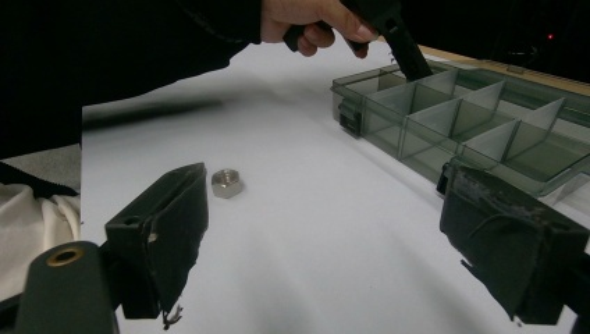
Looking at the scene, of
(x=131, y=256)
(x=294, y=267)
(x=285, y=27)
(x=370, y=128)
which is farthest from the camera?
(x=285, y=27)

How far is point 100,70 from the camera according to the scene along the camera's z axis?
27.2 cm

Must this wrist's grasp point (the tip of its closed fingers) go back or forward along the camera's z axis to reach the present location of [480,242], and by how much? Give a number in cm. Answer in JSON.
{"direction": "back", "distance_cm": 3.2}

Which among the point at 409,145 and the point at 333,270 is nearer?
the point at 333,270

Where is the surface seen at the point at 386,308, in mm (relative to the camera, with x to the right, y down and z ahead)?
(46, 71, 151)

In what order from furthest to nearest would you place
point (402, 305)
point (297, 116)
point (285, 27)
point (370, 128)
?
point (297, 116) → point (285, 27) → point (370, 128) → point (402, 305)

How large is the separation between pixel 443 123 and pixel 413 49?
0.079 meters

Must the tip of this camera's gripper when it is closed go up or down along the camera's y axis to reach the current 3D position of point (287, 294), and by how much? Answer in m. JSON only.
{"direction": "down", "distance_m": 0.061}

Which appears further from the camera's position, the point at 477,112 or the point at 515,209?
the point at 477,112

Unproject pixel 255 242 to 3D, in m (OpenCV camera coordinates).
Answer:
(-0.025, 0.048, 0.191)

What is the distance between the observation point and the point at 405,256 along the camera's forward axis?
0.175 metres

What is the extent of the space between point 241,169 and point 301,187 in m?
0.057

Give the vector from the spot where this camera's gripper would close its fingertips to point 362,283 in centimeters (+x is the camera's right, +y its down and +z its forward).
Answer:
(2.8, 5.6, 5.1)

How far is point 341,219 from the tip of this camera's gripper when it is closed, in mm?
97

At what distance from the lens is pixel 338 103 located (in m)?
0.300

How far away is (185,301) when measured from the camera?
16.1cm

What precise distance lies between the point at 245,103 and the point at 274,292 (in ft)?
0.832

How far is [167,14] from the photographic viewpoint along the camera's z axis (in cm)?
26.4

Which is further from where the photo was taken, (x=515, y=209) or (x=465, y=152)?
(x=465, y=152)

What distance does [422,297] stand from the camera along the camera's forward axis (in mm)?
155

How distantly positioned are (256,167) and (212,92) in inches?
7.53

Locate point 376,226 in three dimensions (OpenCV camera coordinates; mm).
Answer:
(53, 38, 196)

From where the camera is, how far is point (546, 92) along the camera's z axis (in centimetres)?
25.6

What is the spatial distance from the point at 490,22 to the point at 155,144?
1624 mm

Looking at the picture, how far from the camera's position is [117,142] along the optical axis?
306 millimetres

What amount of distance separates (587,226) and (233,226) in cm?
22.4

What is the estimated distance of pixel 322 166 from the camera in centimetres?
25.3
